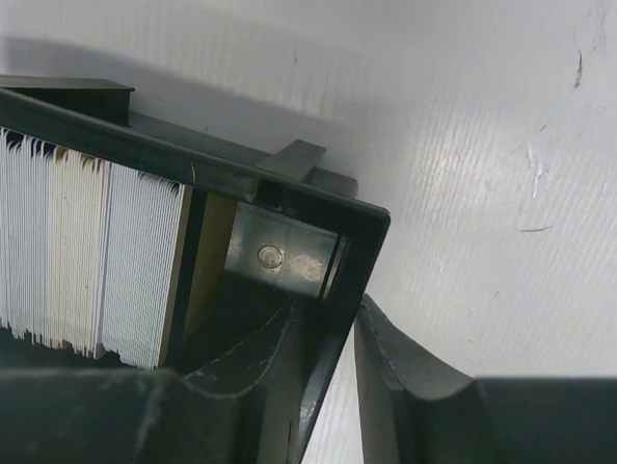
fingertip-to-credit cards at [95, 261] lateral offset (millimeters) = left 86
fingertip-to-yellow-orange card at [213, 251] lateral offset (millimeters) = left 51
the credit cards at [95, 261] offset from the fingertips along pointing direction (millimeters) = 7
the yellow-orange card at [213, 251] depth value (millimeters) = 173
